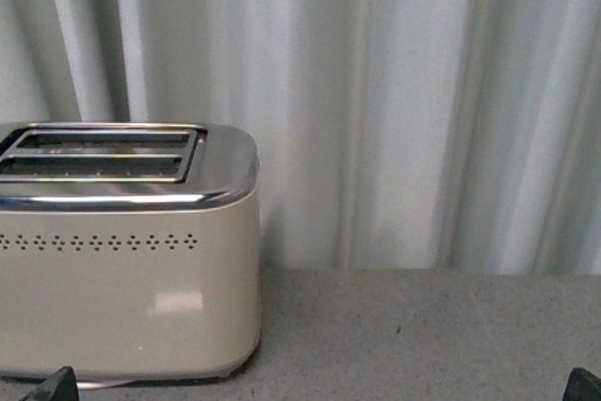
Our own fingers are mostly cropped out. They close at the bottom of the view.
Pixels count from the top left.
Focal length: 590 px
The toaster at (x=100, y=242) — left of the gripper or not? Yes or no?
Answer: Yes
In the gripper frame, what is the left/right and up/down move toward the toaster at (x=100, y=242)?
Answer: Shift 4.9 in left and 5.4 in down.
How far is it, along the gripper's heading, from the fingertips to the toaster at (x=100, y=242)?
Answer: 11.5 in or so.
